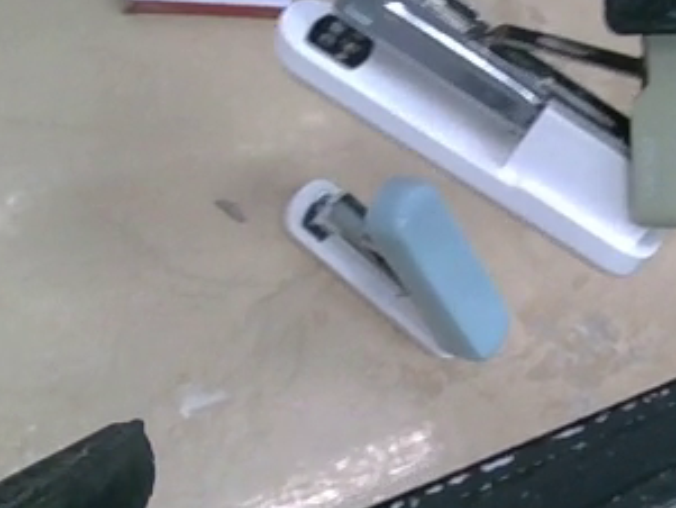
Operator: Pixel (234, 497) — depth?
A. 54.7 inches
B. 15.9 inches
C. 29.5 inches
D. 101.5 inches
Robot: B
Operator: What is the distance between pixel (7, 448) and pixel (607, 381), measured point to point?
A. 1.7 inches
B. 3.2 inches
C. 6.0 inches
D. 11.4 inches
Robot: D
Operator: distance camera pixel (187, 491)
A. 69.6 inches
B. 7.4 inches
C. 15.6 inches
D. 32.9 inches
Robot: C
Operator: Give the depth of pixel (607, 381) relative to the camera.
A. 42.6 inches
B. 8.9 inches
C. 19.5 inches
Robot: C
